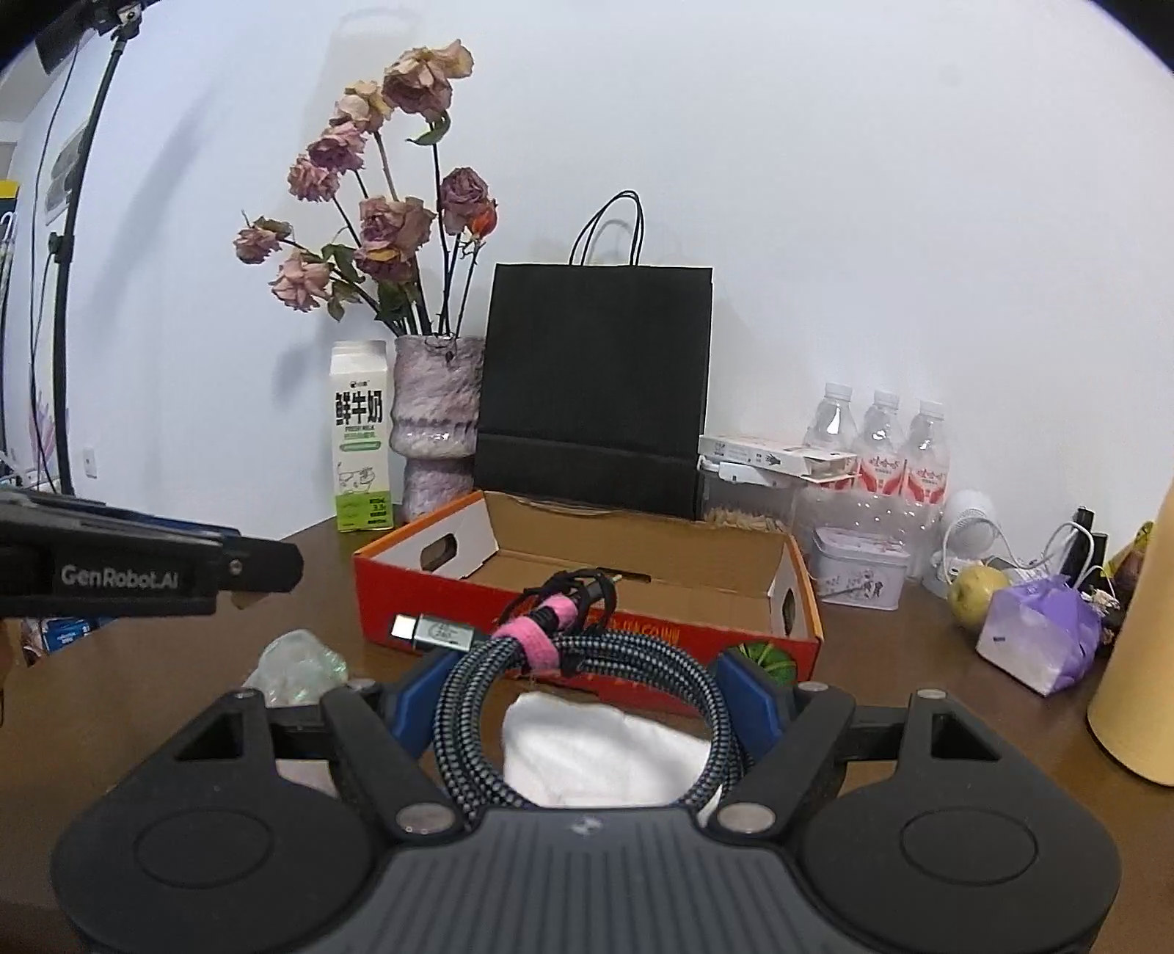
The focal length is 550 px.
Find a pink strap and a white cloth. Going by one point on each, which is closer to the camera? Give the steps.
Pink strap: at (540, 650), depth: about 14.7 cm
White cloth: at (569, 753), depth: about 20.2 cm
Depths: 14.7 < 20.2
Closer to the camera: pink strap
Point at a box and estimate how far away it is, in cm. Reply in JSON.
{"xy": [360, 389], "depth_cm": 59.6}
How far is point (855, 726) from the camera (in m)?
0.084
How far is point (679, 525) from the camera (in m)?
0.540
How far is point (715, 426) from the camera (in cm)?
65.9
